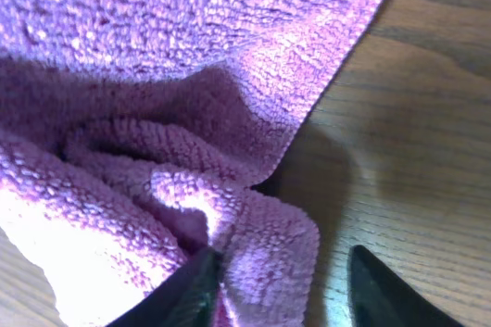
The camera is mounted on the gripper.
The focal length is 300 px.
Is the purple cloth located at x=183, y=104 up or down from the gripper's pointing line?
up
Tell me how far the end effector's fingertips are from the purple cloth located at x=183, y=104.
7.0 centimetres
